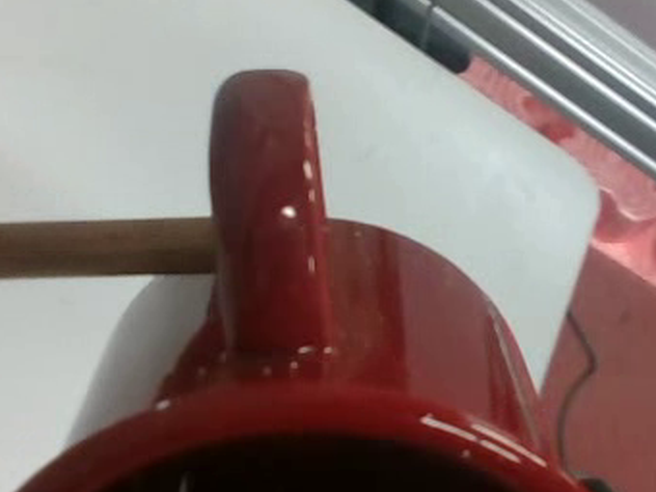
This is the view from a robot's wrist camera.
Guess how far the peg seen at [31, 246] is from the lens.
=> 19.0 cm
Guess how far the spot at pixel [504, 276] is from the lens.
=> 64.1 cm
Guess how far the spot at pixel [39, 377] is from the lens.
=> 49.2 cm
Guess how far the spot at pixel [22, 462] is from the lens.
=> 47.0 cm
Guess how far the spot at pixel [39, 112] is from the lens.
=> 57.1 cm
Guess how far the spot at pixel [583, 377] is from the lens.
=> 118.4 cm
